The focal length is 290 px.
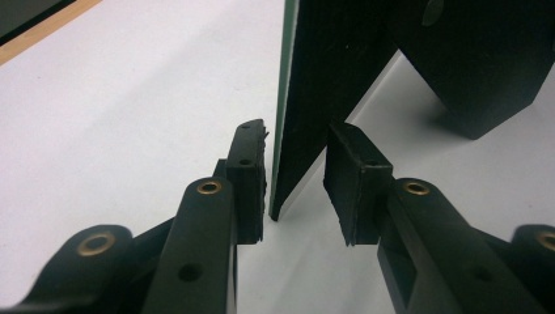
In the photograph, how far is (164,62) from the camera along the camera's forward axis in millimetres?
238

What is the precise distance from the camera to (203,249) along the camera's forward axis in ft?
0.178

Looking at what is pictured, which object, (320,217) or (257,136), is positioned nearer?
(257,136)

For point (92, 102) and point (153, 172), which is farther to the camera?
point (92, 102)

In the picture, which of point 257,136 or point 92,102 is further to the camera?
point 92,102

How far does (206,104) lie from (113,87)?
88 millimetres

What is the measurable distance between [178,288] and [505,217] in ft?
0.495

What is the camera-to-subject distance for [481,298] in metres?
0.044

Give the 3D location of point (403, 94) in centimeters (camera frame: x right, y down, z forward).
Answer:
(8.2, -4.0, 18.3)

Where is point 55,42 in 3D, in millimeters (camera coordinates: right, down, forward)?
(-221, -114, 280)

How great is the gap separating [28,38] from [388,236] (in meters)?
0.418

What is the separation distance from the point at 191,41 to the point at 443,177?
0.731ft

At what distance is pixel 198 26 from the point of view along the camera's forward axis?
262 mm

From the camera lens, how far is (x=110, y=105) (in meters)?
0.215

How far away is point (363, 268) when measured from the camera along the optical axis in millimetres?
128

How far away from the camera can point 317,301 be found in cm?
12.3

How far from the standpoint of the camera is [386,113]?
177mm
